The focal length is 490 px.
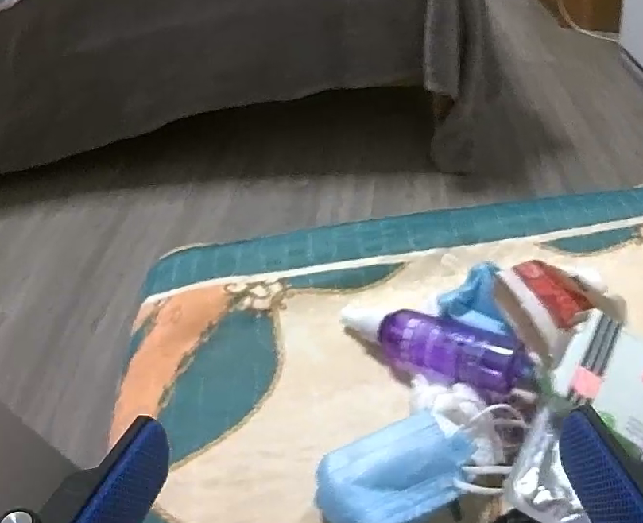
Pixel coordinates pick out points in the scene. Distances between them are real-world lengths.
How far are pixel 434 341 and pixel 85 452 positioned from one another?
509 millimetres

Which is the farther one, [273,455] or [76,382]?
[76,382]

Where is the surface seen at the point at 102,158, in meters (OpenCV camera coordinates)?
(-0.543, -0.254, 1.105)

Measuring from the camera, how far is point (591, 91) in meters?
1.04

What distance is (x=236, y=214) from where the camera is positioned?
2.787 ft

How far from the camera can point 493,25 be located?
144.5 cm

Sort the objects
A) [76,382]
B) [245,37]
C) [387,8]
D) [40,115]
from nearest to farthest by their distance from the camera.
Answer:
[76,382] < [387,8] < [245,37] < [40,115]

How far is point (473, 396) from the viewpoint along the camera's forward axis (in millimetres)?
253

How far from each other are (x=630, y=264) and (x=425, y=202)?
19.16 inches

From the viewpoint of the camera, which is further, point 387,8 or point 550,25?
point 550,25

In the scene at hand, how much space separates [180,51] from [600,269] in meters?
0.79

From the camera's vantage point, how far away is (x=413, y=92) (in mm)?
1101

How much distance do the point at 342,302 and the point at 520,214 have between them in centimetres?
16.3

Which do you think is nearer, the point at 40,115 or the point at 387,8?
the point at 387,8

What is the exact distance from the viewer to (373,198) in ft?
2.69

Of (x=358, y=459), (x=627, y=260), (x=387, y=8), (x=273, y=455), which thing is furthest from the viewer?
(x=387, y=8)

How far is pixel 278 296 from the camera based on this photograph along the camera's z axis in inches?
14.14

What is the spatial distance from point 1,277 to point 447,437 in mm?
952

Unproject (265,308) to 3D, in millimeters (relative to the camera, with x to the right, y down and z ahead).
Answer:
(-41, 34, 354)

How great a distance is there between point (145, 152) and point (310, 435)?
964 mm

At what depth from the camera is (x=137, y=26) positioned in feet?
2.63

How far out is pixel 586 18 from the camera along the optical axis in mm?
1356

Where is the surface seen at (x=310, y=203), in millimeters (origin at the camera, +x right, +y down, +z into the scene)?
(-20, -100, 836)
